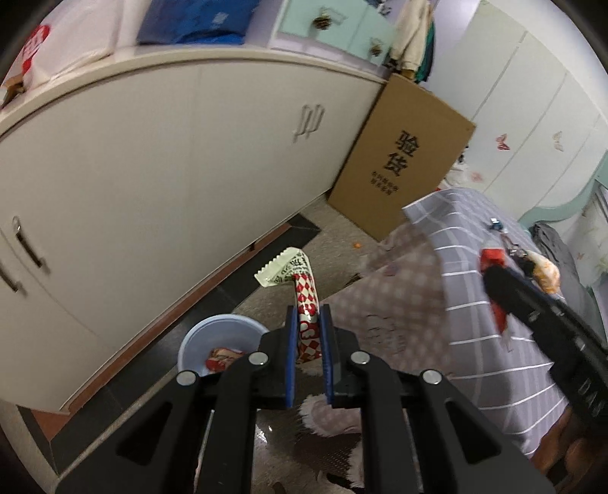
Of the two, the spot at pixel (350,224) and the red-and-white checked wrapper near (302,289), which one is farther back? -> My answer is the spot at pixel (350,224).
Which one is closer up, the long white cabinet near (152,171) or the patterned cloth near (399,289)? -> Looks like the patterned cloth.
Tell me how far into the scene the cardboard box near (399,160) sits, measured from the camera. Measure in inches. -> 38.4 inches, roughly.
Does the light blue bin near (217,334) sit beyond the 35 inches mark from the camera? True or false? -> False
